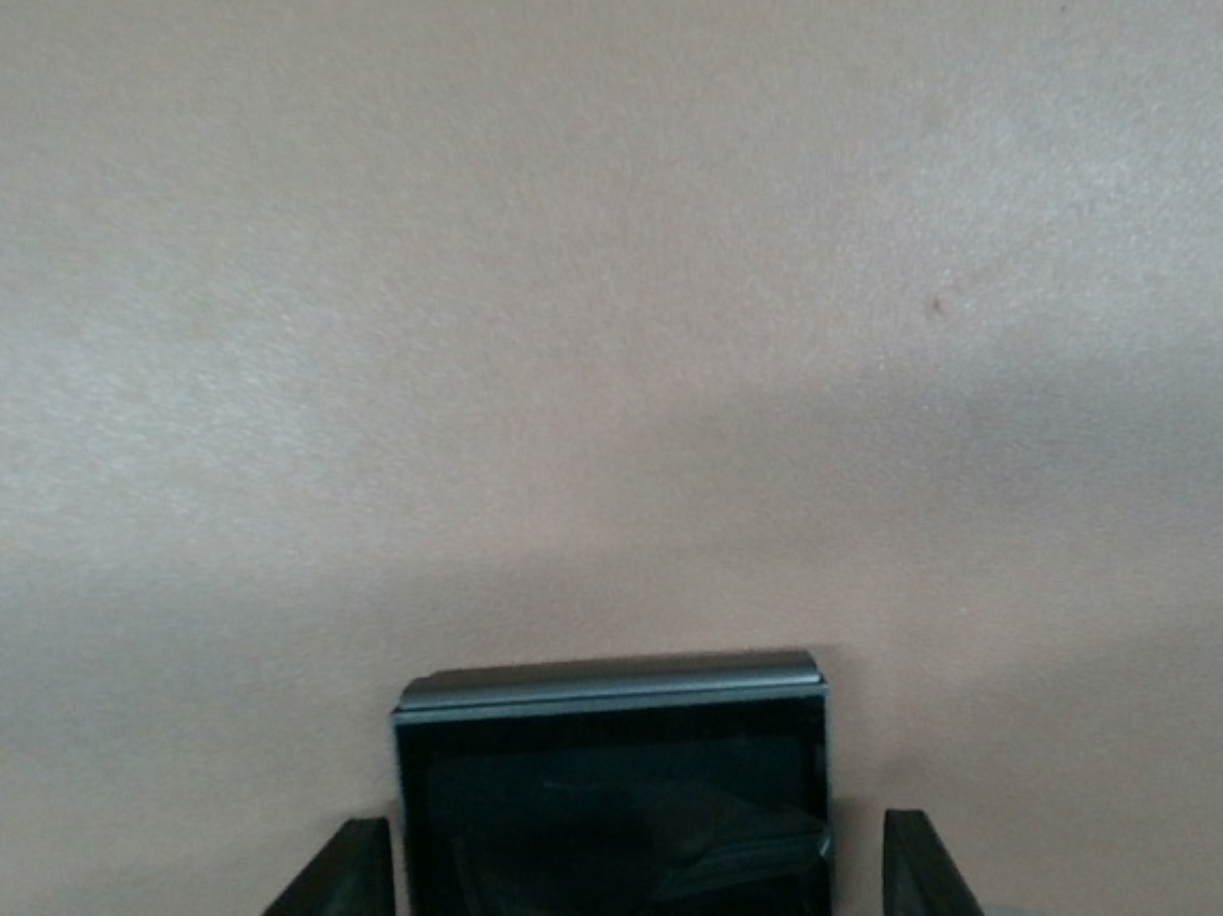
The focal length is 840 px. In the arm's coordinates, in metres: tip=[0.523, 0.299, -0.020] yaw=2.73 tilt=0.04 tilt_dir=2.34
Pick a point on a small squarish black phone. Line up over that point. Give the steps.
Small squarish black phone: pixel (615, 805)
Spot straight below the gripper: (642, 829)
Error right in the picture: about -0.003 m
Error up in the picture: about 0.016 m
Picture right, in the arm's axes = (cos(yaw), sin(yaw)) = (cos(2.73), sin(2.73)) = (-0.916, 0.400)
Picture up, in the arm's axes = (-sin(yaw), cos(yaw)) = (-0.400, -0.916)
Move = error right * picture right + error up * picture up = -0.003 * (-0.916, 0.400) + 0.016 * (-0.400, -0.916) = (-0.004, -0.016) m
Goal = tip + move = (0.523, 0.299) + (-0.004, -0.016) = (0.519, 0.283) m
Length of the move = sqrt((-0.004)^2 + (-0.016)^2) = 0.016 m
Already lined up (within 0.02 m)? 0.016 < 0.02, so yes
